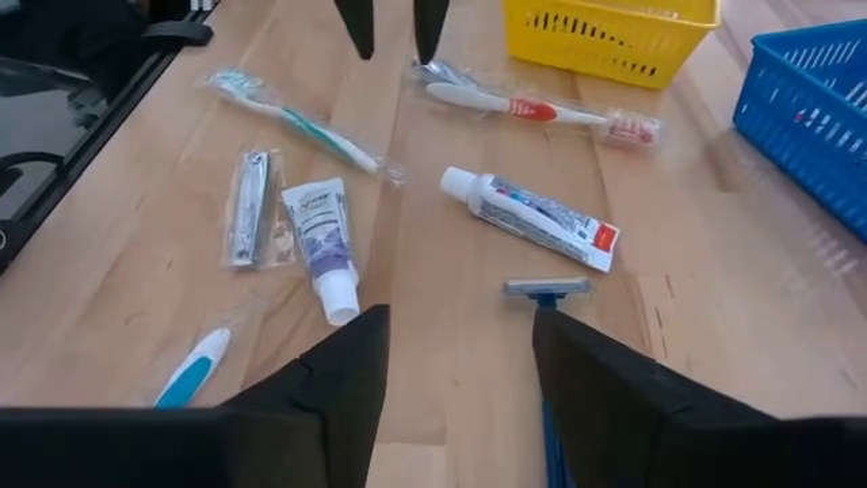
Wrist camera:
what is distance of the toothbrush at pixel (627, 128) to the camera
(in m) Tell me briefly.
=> It's about 0.288 meters away.
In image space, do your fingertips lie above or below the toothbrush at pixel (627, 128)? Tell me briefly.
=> The fingertips appear below the toothbrush at pixel (627, 128) in the picture.
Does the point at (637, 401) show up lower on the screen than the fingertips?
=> Yes.
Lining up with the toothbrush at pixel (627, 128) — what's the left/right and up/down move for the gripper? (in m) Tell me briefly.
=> Jog 0.119 meters to the right and 0.028 meters up.
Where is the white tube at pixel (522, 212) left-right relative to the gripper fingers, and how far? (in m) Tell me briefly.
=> 0.039 meters to the right or so.
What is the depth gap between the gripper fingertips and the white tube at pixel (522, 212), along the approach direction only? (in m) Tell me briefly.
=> About 0.133 meters along the axis.
